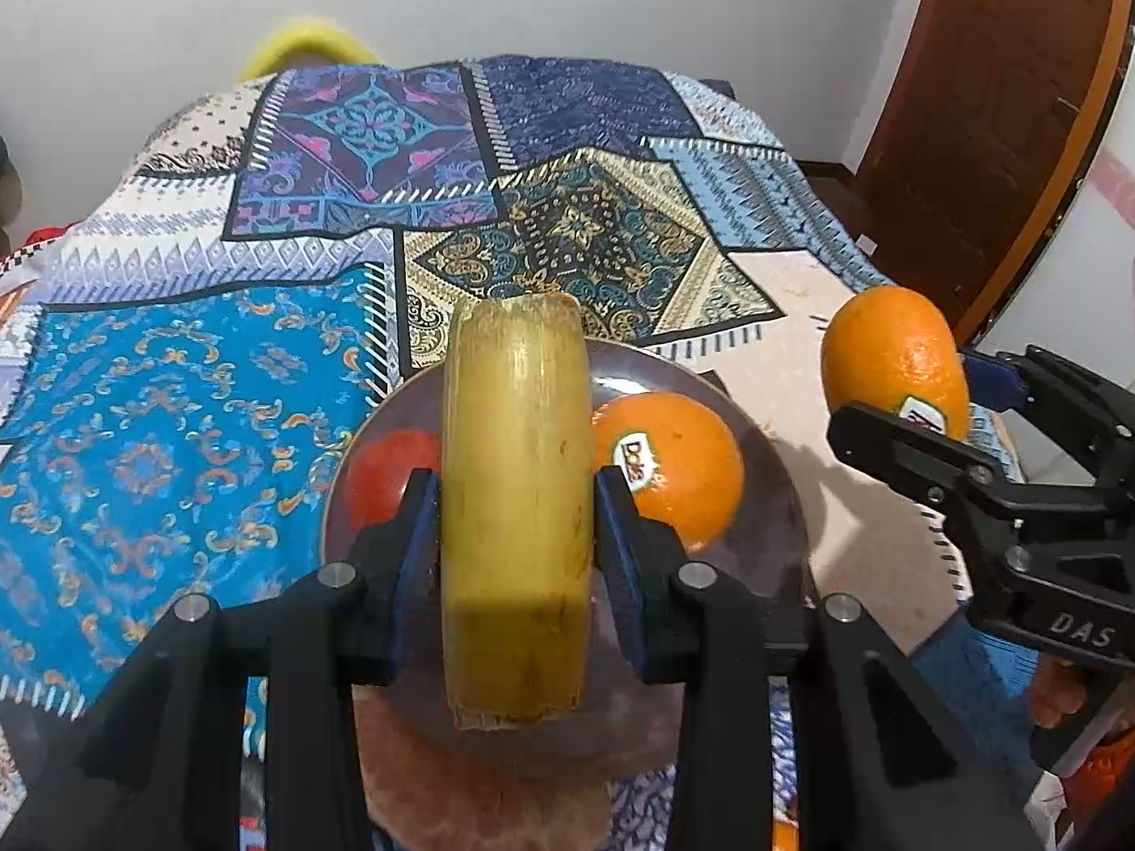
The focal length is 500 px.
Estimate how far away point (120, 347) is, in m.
0.219
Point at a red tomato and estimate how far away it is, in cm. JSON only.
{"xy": [381, 466], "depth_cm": 15.9}
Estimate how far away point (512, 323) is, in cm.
11.4
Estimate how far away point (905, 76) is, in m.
1.285
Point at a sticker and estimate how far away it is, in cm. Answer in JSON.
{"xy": [641, 462], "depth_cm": 15.5}
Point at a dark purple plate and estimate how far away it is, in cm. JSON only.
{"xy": [623, 732], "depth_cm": 13.2}
